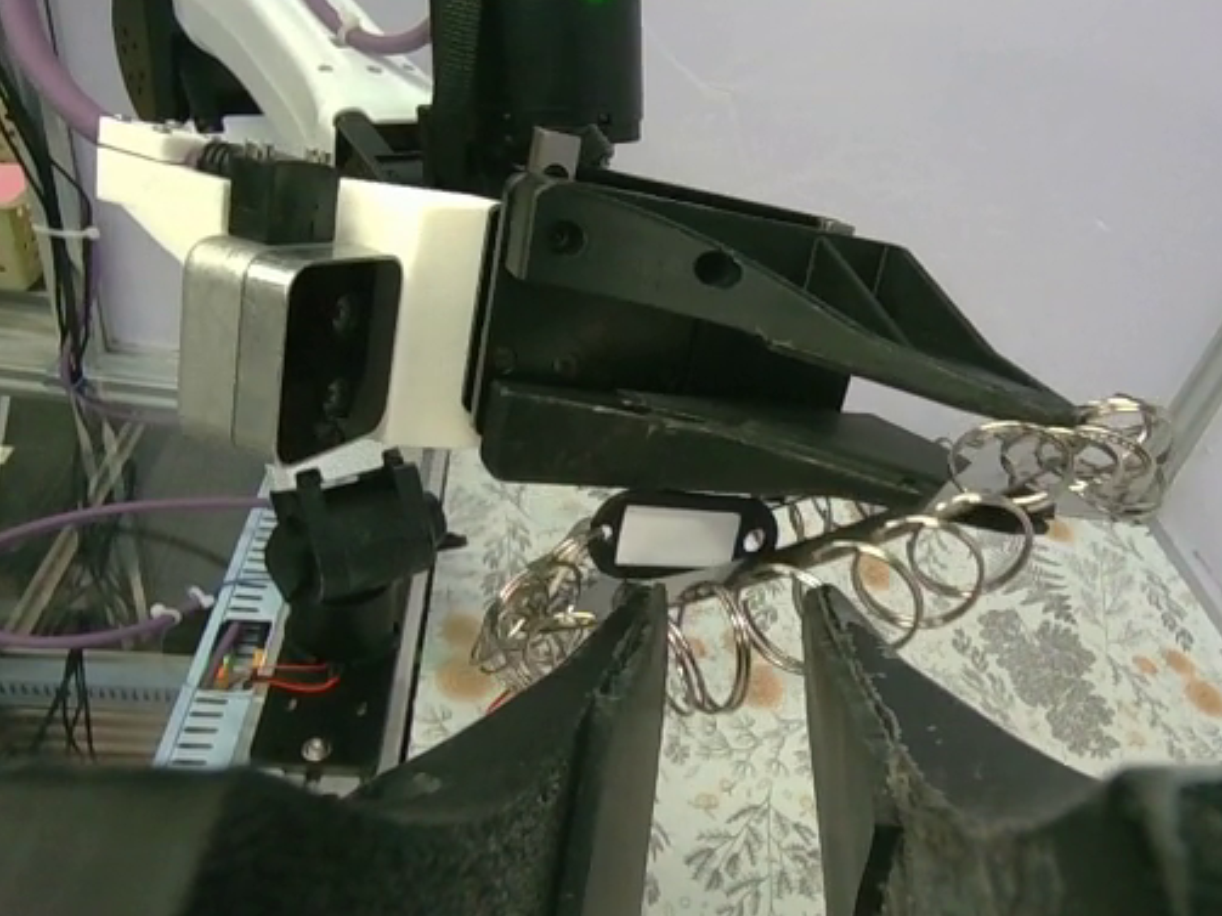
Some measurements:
Okay, and how long is the black key tag located at (649, 533)?
[A] 2.3 centimeters [B] 1.2 centimeters [C] 7.9 centimeters [D] 4.3 centimeters
Answer: [D]
